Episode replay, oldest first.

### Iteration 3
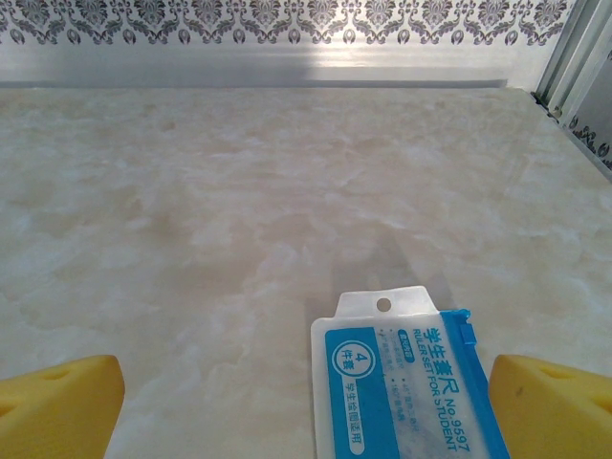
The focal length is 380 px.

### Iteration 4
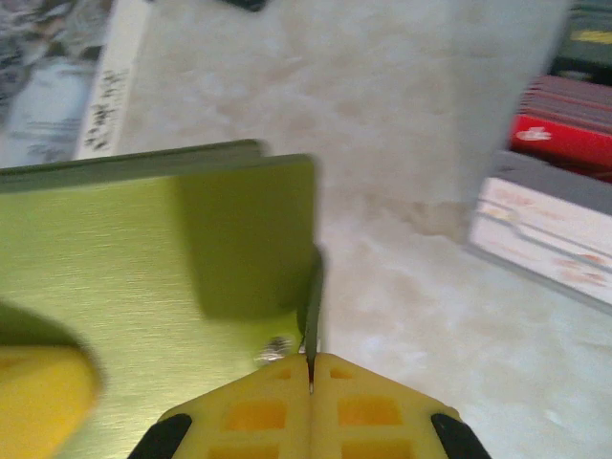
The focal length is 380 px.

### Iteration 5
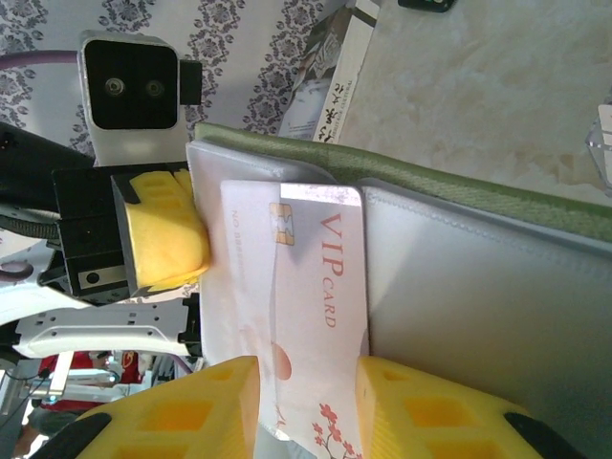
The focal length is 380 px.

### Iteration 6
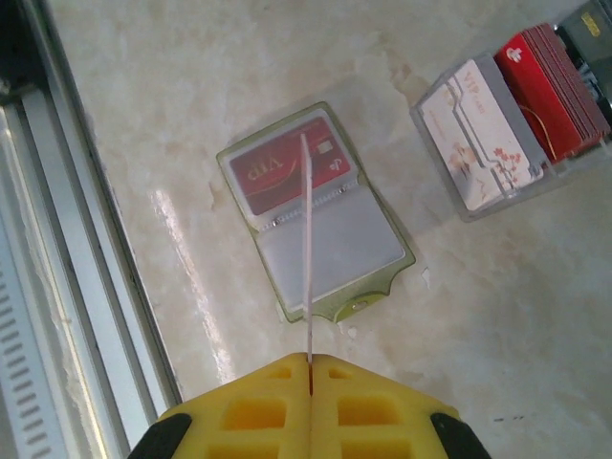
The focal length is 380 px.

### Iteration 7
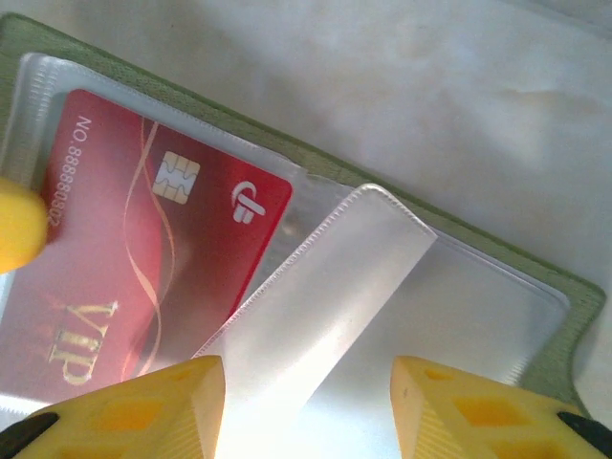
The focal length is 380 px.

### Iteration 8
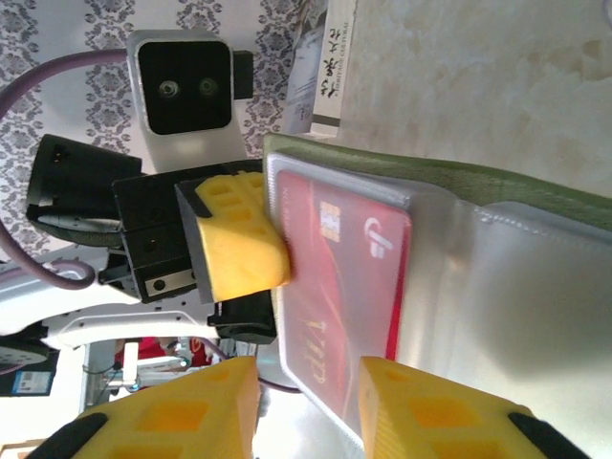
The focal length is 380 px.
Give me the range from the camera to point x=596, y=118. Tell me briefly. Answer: Roughly 7.5 in from the viewpoint.
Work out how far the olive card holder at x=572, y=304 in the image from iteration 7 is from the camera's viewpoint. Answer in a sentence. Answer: It's 3.7 in away.
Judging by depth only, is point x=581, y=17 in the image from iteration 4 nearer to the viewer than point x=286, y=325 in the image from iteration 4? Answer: no
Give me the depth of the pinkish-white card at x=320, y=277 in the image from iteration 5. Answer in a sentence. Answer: Its depth is about 3.8 in.
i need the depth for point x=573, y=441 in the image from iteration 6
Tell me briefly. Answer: Maybe 10.3 in.
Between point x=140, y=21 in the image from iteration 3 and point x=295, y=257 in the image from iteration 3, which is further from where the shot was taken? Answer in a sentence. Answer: The farther one is point x=140, y=21 in the image from iteration 3.
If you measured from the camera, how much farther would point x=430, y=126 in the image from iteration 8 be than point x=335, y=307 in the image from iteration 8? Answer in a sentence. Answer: Point x=430, y=126 in the image from iteration 8 is 8.0 in farther back.
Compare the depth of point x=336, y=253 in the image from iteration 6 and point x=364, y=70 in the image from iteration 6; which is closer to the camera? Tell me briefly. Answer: Should be point x=336, y=253 in the image from iteration 6.
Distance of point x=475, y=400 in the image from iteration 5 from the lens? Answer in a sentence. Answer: Its depth is about 2.7 in.
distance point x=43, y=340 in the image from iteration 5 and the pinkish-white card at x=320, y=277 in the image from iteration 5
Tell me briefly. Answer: Straight line: 18.4 in.
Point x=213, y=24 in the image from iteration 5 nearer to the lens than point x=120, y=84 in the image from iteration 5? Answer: no
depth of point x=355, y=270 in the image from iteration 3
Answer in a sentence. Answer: Point x=355, y=270 in the image from iteration 3 sits about 9.1 in away.
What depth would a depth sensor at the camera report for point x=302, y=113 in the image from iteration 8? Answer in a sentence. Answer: That's 22.3 in.
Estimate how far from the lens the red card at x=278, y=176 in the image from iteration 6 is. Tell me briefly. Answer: Estimated at 12.0 in.
